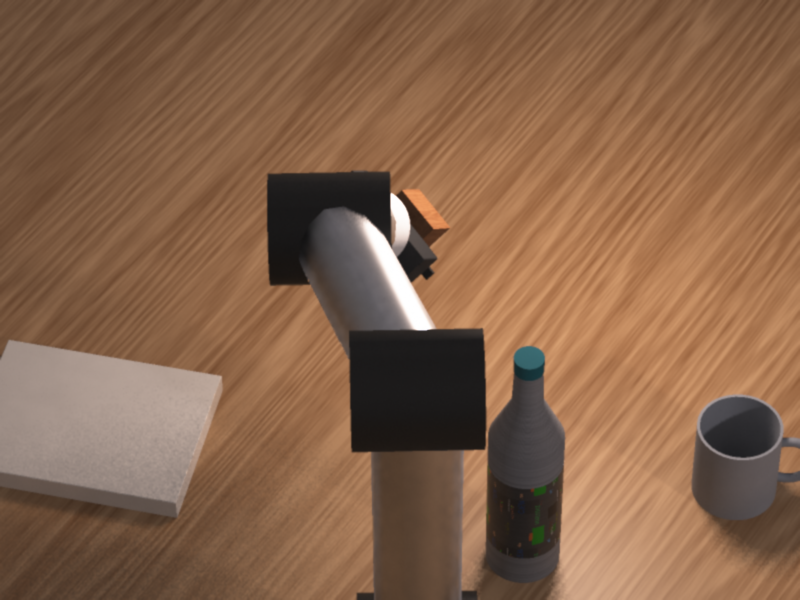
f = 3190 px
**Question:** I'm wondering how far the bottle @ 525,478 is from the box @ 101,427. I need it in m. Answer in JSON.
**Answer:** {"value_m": 0.50}

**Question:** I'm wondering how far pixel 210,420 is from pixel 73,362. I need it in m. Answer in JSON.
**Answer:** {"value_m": 0.16}

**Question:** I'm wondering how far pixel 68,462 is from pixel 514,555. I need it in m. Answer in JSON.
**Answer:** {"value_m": 0.48}

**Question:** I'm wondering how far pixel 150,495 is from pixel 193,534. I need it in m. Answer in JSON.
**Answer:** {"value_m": 0.06}

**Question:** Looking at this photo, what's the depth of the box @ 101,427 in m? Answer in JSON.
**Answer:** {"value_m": 3.36}

